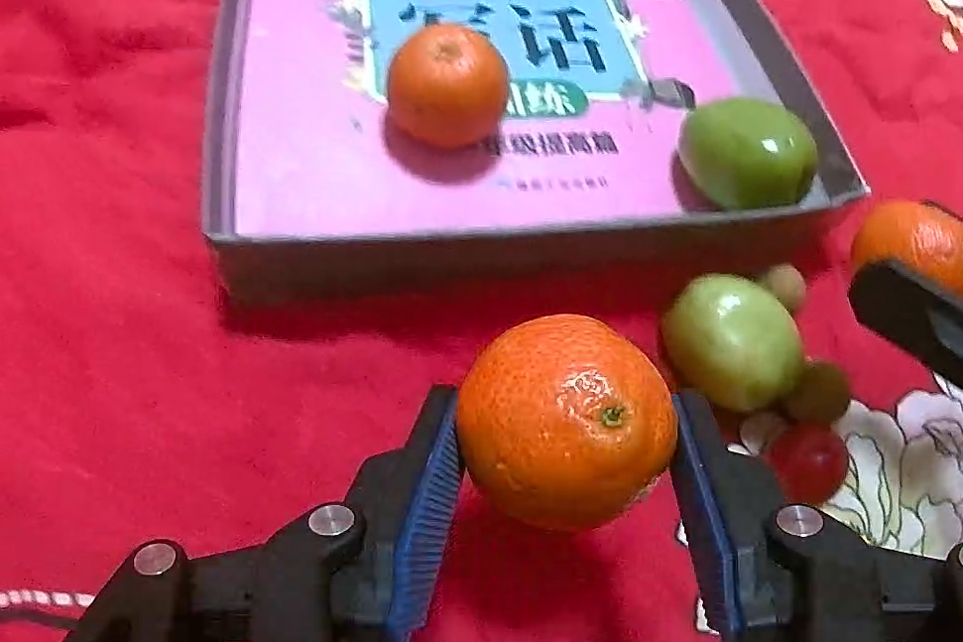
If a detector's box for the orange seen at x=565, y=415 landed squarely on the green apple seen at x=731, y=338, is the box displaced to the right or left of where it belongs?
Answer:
Right
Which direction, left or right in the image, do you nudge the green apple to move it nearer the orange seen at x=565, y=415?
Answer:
Left
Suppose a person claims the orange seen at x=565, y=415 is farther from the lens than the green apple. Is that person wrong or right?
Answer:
Wrong
